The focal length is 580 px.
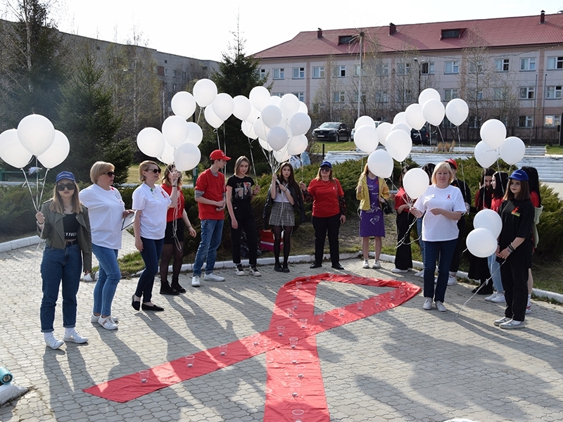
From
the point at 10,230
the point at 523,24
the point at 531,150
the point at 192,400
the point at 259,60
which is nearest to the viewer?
the point at 192,400

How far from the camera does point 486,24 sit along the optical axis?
2111 inches

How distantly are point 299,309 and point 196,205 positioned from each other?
3.72 m

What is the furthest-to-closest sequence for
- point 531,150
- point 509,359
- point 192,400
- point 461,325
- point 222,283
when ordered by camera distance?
point 531,150, point 222,283, point 461,325, point 509,359, point 192,400

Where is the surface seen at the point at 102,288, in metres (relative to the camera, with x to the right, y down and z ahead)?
(-1.90, 0.83, 6.14)

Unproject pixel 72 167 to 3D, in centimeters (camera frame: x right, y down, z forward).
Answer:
(-623, -131, 1727)

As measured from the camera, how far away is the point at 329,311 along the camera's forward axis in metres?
6.86

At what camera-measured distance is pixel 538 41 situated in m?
49.7

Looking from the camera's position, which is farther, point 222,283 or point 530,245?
point 222,283

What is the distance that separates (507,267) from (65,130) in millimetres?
14318

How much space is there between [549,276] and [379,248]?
8.31ft

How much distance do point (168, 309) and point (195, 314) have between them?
1.25ft

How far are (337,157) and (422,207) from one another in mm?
19933

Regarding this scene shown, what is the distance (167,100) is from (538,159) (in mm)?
48824

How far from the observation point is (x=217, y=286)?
8.02 m

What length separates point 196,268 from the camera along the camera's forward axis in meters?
8.05

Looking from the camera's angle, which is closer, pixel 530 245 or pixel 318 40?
pixel 530 245

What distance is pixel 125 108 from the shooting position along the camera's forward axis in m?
36.3

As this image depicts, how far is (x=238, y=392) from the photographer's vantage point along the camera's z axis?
4.57 meters

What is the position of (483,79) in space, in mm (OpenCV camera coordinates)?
(17040, -11113, 48688)

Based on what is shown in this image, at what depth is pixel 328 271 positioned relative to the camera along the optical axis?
896cm

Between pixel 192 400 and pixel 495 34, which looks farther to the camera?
pixel 495 34

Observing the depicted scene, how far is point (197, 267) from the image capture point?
26.4ft
